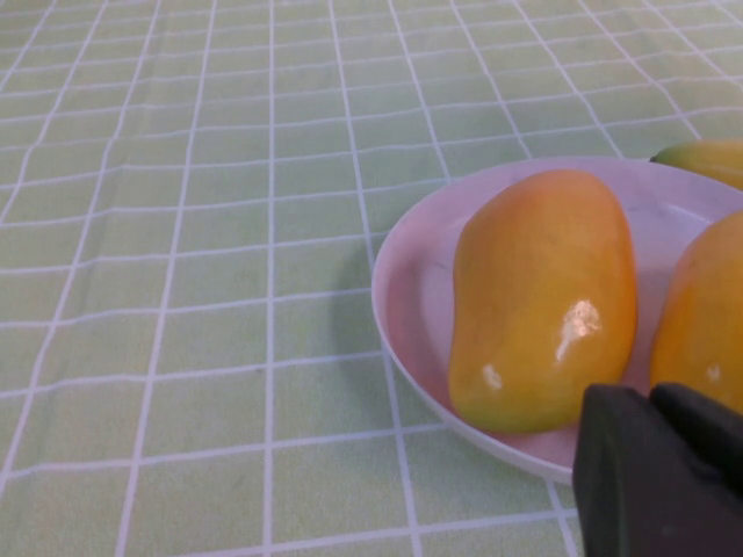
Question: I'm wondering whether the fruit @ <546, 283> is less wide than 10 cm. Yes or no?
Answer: Yes.

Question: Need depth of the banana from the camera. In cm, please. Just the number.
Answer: 33.6

